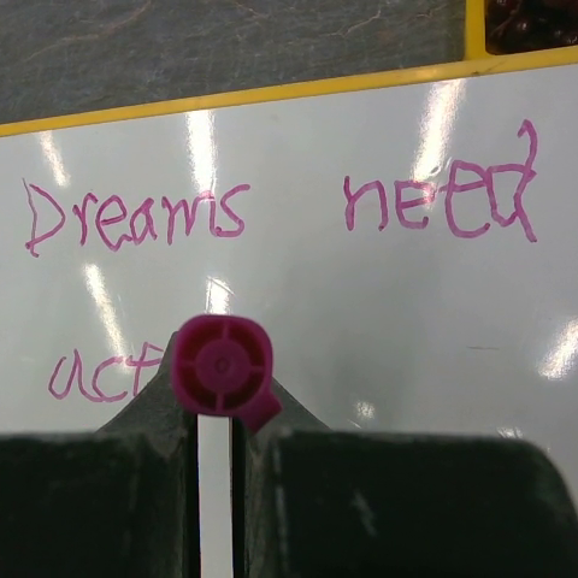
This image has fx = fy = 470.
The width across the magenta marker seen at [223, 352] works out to 15 mm.
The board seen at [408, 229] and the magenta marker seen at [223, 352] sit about 141 mm from each other.
